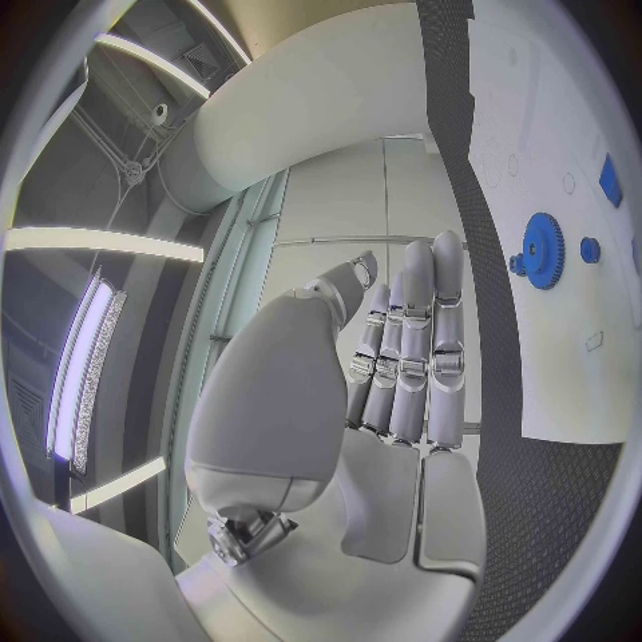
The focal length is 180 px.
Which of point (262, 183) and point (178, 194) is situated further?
point (262, 183)

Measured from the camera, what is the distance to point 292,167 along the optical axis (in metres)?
1.60

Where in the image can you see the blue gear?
(545, 249)

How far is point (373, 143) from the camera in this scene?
141.8 cm

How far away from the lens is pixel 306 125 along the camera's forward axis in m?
0.96

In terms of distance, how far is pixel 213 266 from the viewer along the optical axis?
1785mm

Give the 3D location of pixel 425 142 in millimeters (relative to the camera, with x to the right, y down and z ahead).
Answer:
(904, -1287, 1148)

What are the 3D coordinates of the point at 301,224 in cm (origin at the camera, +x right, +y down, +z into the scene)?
(-18.3, -65.9, 139.9)

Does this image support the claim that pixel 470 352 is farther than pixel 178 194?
No

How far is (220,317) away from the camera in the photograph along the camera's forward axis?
74.76 inches

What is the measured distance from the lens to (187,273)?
1.61 m

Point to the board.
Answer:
[562, 348]

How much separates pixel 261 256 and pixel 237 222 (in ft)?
1.90

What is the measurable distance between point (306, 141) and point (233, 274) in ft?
4.80

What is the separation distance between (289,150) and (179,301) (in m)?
1.57

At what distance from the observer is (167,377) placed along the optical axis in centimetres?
134.0

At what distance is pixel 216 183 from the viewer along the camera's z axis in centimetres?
134.5

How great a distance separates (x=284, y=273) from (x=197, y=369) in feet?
4.30

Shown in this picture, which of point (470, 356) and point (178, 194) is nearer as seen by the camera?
point (470, 356)
